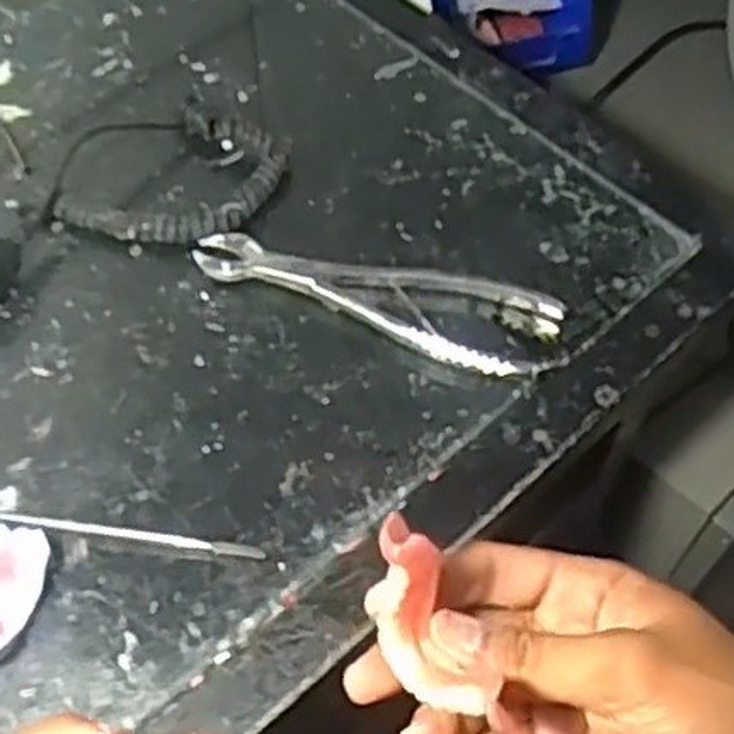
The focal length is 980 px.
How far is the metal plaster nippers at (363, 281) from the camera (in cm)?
52.2
